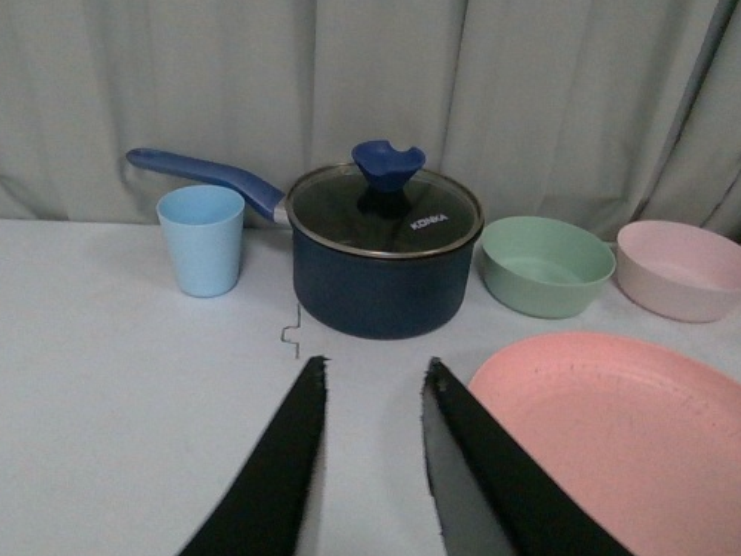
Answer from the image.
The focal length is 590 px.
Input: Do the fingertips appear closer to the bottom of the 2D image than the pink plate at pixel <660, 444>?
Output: no
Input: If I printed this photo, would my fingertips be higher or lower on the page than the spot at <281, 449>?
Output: higher
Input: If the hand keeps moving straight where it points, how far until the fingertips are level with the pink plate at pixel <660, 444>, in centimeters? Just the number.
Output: 19.8
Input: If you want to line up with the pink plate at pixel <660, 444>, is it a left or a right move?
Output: right
